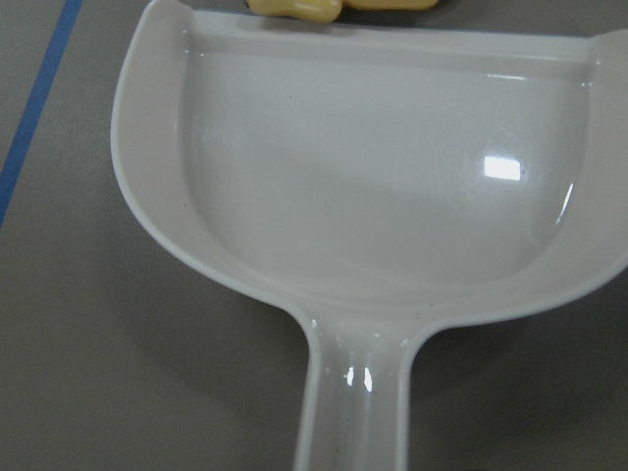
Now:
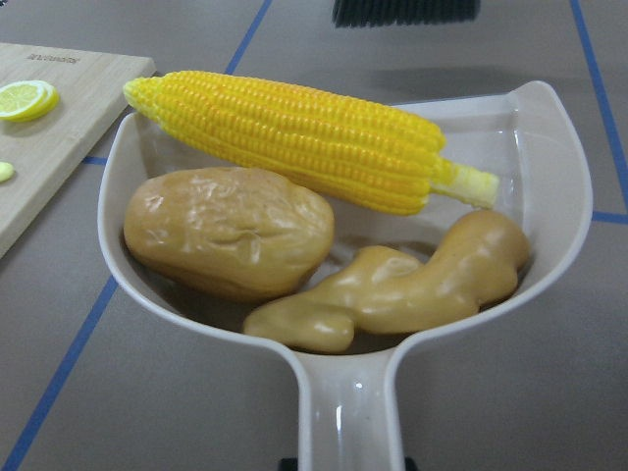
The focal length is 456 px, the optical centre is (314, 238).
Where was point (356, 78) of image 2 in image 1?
out of view
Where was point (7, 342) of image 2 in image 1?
out of view
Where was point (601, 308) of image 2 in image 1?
out of view
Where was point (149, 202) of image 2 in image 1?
out of view
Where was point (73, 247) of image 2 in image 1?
out of view
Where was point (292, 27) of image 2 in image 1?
out of view
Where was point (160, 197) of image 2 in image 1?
out of view
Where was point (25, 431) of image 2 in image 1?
out of view
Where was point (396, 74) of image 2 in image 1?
out of view
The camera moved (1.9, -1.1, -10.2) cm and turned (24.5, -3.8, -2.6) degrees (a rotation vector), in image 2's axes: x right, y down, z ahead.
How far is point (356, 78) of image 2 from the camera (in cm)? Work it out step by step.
Same point in image 1: out of view, so can't triangulate
Depth by eye ≈ 47.0 cm
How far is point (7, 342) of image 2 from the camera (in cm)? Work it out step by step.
Same point in image 1: out of view, so can't triangulate
Depth by eye ≈ 33.9 cm
